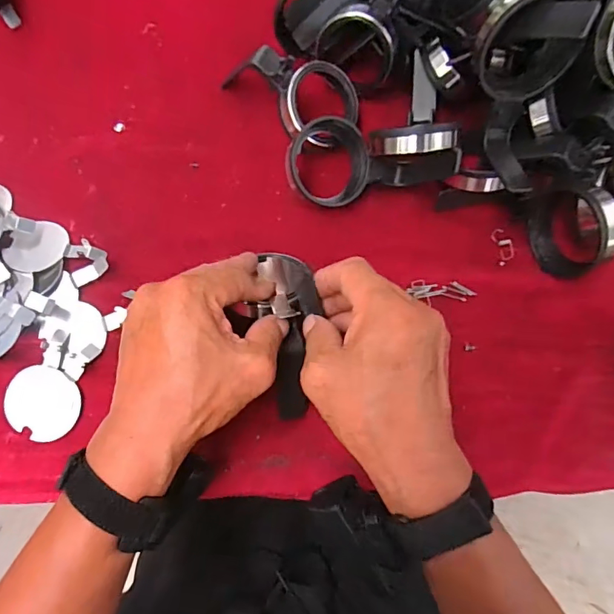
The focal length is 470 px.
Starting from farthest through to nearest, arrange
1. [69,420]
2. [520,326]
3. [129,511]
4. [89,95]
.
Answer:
[89,95]
[520,326]
[69,420]
[129,511]

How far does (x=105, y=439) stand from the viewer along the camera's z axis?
268 millimetres

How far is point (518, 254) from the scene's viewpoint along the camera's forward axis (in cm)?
44.6

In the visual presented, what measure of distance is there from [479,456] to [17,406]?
369mm

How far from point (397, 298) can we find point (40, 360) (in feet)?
0.926

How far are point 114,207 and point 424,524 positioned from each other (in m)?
0.357

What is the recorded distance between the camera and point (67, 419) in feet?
1.146

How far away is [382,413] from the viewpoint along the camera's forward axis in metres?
0.263

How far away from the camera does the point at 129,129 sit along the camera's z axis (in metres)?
0.457

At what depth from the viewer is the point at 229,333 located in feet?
0.943

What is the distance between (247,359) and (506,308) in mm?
251

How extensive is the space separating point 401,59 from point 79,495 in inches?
17.49

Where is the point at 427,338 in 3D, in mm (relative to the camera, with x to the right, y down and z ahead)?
(68, 19, 283)

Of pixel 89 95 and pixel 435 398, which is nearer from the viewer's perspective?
pixel 435 398

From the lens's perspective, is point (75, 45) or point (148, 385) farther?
point (75, 45)

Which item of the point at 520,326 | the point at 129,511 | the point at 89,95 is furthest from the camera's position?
the point at 89,95

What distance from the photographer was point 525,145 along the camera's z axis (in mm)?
429

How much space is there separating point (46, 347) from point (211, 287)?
179 millimetres

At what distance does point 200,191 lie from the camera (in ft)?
1.425

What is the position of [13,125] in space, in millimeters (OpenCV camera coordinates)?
(-286, -176, 444)

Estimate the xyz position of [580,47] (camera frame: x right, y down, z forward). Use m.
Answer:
(0.194, -0.185, 0.391)

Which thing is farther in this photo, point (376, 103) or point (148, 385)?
point (376, 103)

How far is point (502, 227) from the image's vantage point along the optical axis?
45.0 cm
